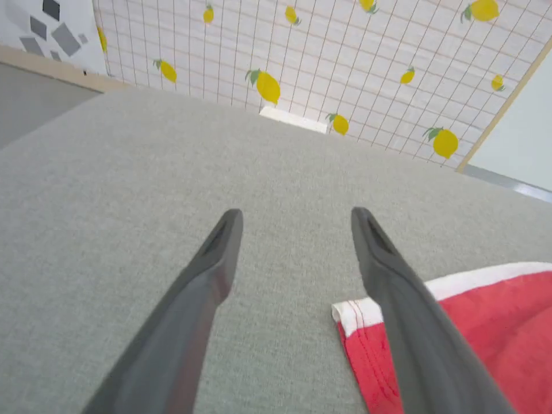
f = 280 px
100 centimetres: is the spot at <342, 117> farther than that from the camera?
no
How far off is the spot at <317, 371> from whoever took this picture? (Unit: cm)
17.7
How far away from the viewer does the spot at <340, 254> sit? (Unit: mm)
241
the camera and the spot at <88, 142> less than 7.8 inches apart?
no
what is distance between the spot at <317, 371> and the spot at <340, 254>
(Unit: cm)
9.4
